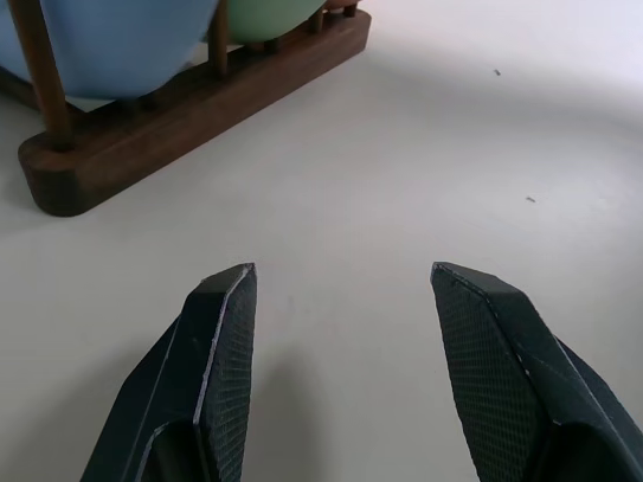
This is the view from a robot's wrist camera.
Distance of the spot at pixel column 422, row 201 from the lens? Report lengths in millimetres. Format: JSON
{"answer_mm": 189}

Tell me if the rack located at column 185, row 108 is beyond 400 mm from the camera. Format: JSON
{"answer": false}

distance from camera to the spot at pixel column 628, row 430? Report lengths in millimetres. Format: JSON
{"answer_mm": 62}

